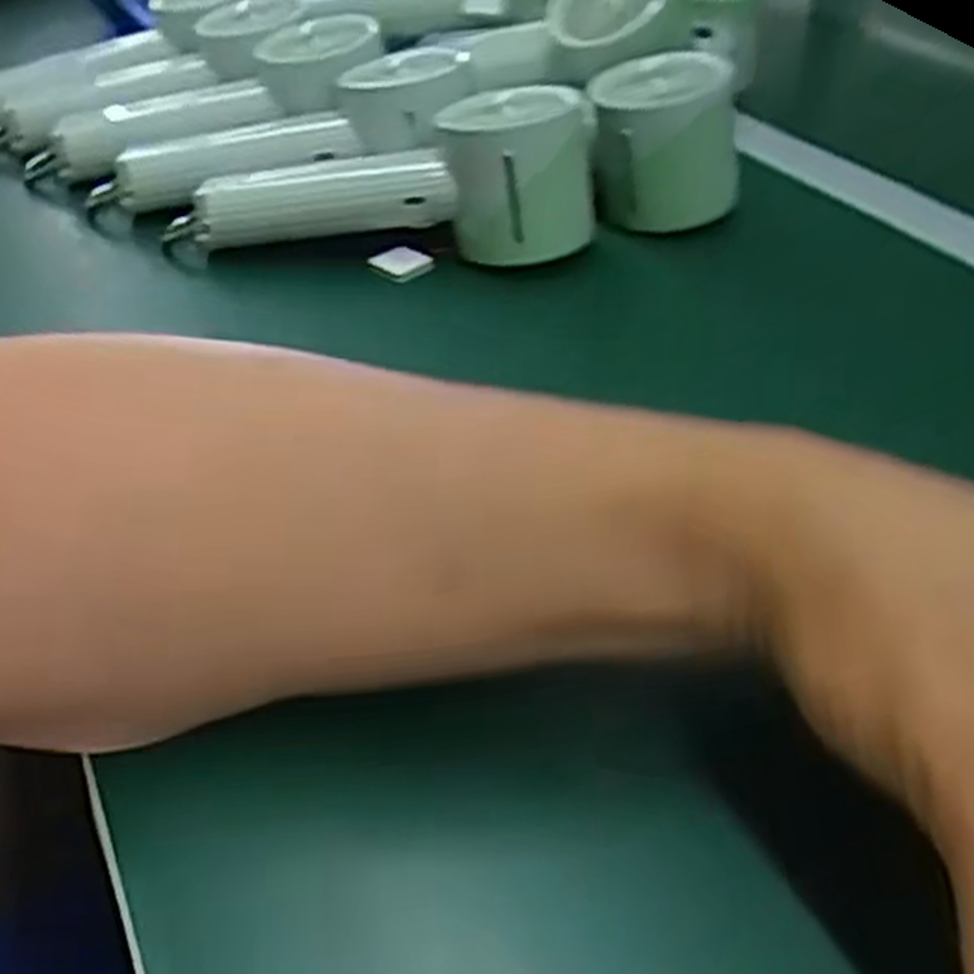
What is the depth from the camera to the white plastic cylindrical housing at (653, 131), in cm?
47.4
